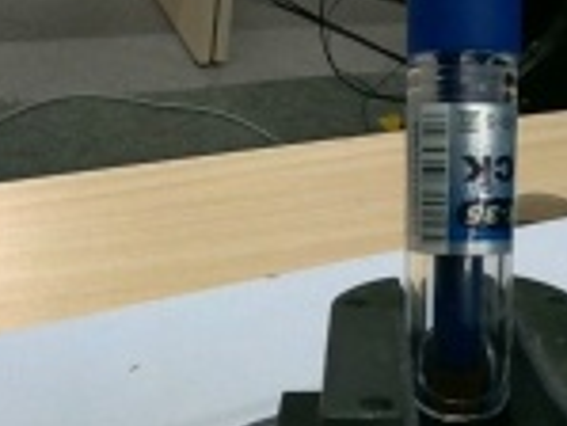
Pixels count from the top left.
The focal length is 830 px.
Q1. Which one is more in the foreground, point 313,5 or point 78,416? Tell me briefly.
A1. Comparing how far point 313,5 and point 78,416 are from the camera, the nearer is point 78,416.

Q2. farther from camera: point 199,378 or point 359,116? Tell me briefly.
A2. Ranking point 199,378 and point 359,116 by depth, the farther comes out as point 359,116.

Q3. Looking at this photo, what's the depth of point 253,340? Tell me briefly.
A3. The z-distance from the camera to point 253,340 is 26.6cm.

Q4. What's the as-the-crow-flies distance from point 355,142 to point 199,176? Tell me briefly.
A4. As the crow flies, point 355,142 to point 199,176 is 8.1cm.

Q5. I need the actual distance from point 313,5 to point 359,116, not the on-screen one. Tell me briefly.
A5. The distance separating point 313,5 and point 359,116 is roughly 45.2cm.

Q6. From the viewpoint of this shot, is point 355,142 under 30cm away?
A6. no

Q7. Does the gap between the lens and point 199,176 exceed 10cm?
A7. yes

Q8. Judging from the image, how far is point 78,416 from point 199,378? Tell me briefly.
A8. Point 78,416 and point 199,378 sit about 3.7cm from each other.

